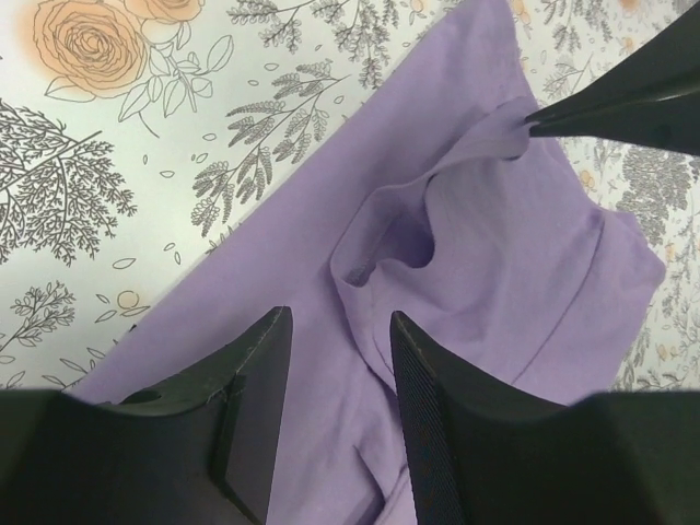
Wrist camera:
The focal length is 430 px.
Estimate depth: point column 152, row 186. Depth: 17cm.
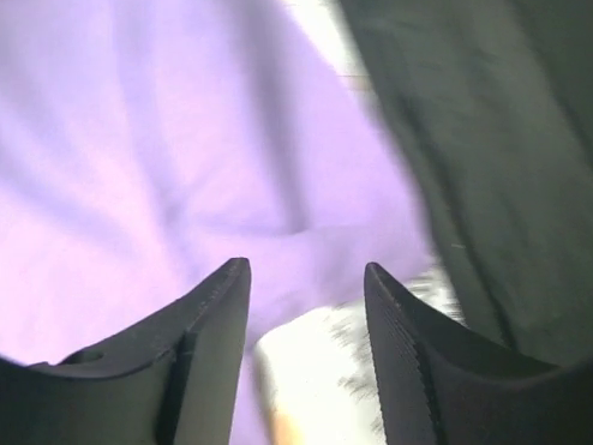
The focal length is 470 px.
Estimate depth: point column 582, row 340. Depth: 21cm.
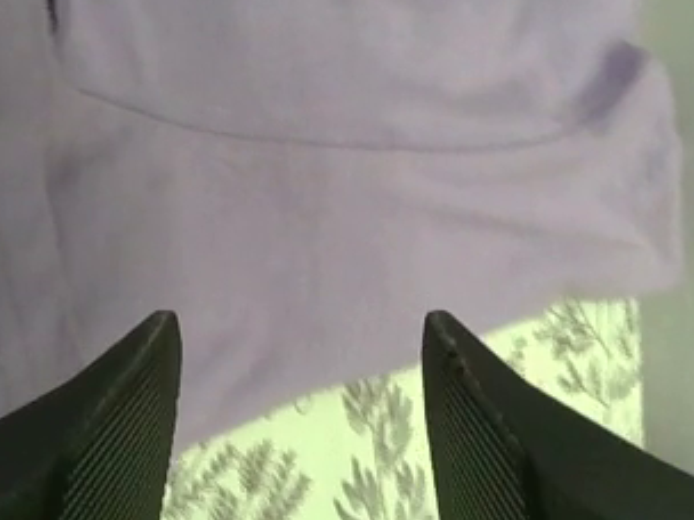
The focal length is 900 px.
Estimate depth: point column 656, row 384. Depth: 38cm.
